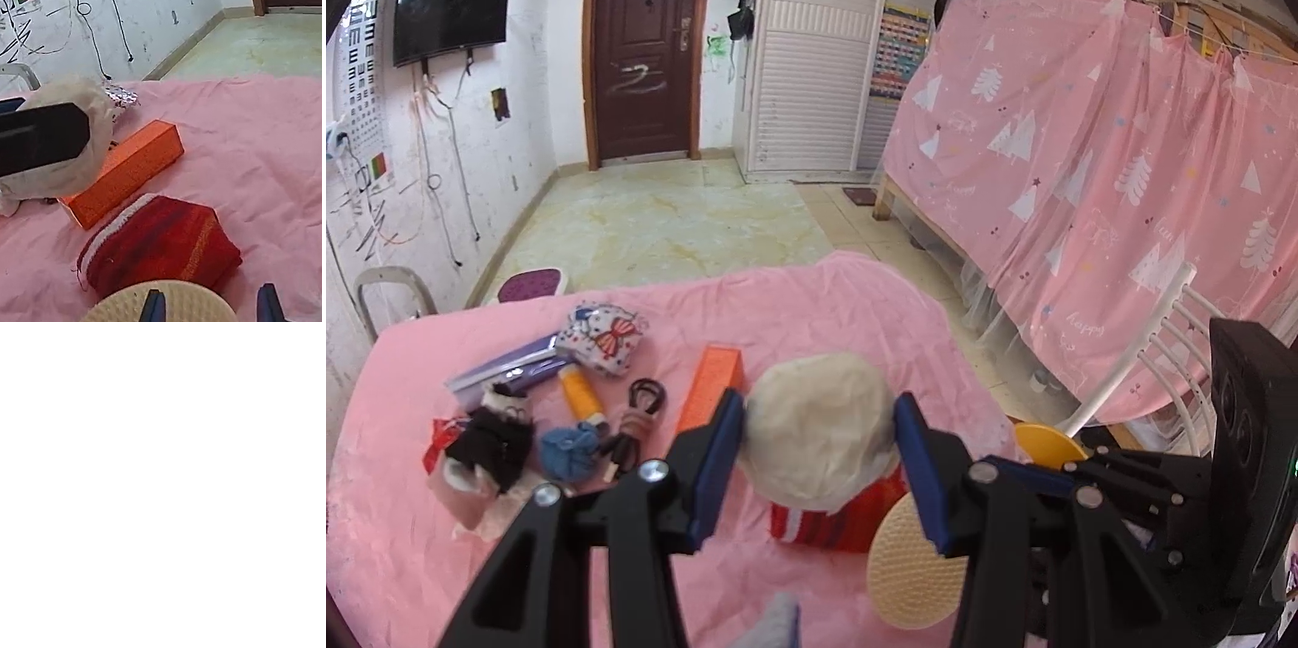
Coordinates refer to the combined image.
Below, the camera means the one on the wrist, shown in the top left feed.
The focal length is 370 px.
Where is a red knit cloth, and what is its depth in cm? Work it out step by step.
Position in the image: (165, 246)
Edge pixels: (83, 248), (230, 239)
Size in the image = sqrt((230 - 83)**2 + (248 - 239)**2) = 147 px
Physical size ~ 6.8 cm
Distance from the camera = focal length * physical size / size in the image = 370 * 6.8 / 147 = 17.1 cm
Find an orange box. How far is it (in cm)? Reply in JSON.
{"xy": [122, 174], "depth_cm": 22.9}
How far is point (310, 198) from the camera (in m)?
0.201
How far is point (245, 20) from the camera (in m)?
2.659
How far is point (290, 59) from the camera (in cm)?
203.2
